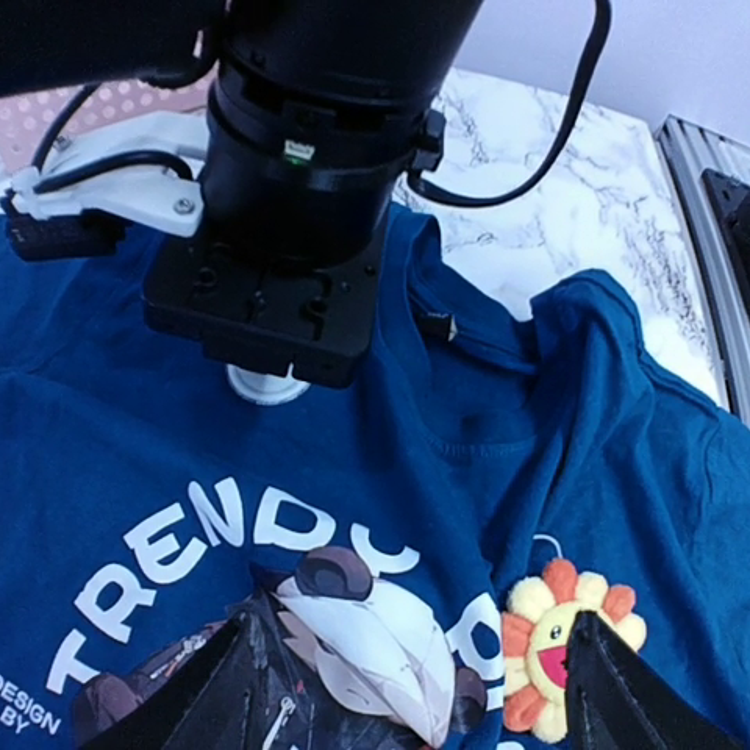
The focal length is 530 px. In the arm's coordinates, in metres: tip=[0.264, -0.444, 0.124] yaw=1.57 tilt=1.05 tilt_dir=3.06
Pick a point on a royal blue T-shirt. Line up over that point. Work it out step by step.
Royal blue T-shirt: at (108, 492)
Where the gripper would land: (380, 662)
Error right in the picture ≈ -0.114 m
Error up in the picture ≈ 0.058 m
Picture right, in the arm's axes = (cos(yaw), sin(yaw)) = (cos(1.57), sin(1.57)) = (0.001, 1.000)
Picture up, in the arm's axes = (-sin(yaw), cos(yaw)) = (-1.000, 0.001)
Move = error right · picture right + error up · picture up = -0.114 · (0.001, 1.000) + 0.058 · (-1.000, 0.001) = (-0.058, -0.114) m
New position = tip + move = (0.264, -0.444) + (-0.058, -0.114) = (0.206, -0.558) m
Length of the move = √((-0.058)² + (-0.114)²) = 0.128 m
Lined up to begin with (within 0.02 m)? 0.128 ≥ 0.02, so no
